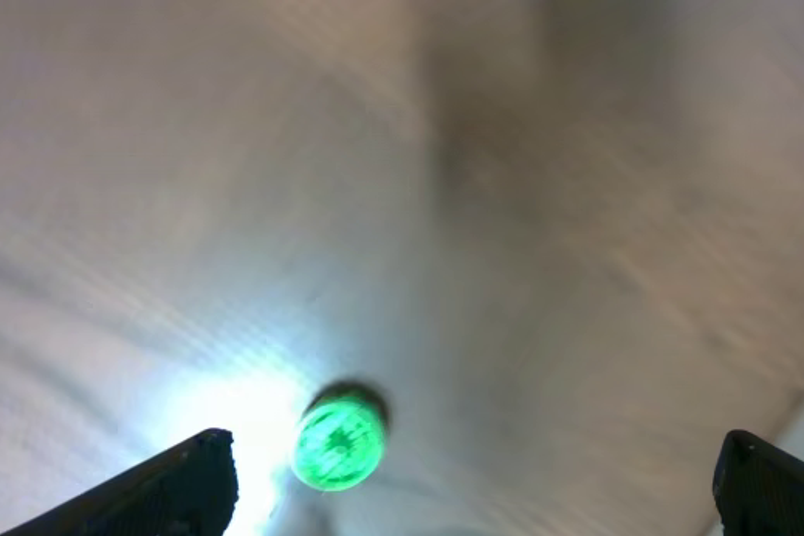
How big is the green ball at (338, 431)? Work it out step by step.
Actual size ≈ 5.4 cm
Opposite edges: (338, 397), (338, 490)
Size in pixels = 490 - 397 = 93 px
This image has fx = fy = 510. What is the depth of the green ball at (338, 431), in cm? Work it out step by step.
Distance from the camera = focal length * actual size / size in pixels = 510 * 5.4 / 93 = 29.6 cm
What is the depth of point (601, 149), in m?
0.329
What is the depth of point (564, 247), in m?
0.330
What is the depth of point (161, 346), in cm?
29.7
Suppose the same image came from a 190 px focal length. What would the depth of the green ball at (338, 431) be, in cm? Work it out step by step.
Distance from the camera = focal length * actual size / size in pixels = 190 * 5.4 / 93 = 11.0 cm
